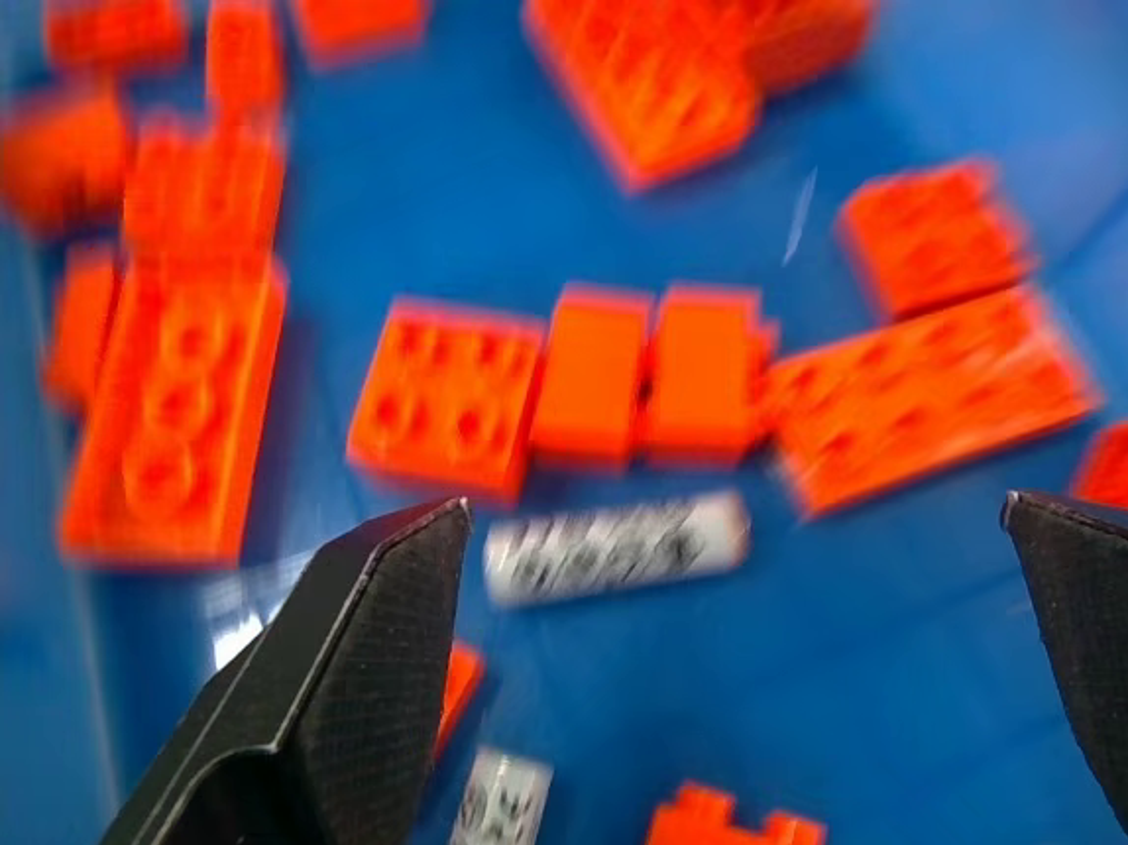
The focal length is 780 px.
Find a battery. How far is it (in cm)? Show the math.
Location: (661, 541)
Opposite edges: (485, 567), (750, 530)
Apparent size = sqrt((750 - 485)**2 + (567 - 530)**2) = 268 px
Real size ~ 5.2 cm
Depth = focal length * real size / apparent size = 780 * 5.2 / 268 = 15.1 cm
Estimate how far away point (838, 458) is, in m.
0.153
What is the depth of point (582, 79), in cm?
19.0
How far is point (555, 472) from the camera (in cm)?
15.9
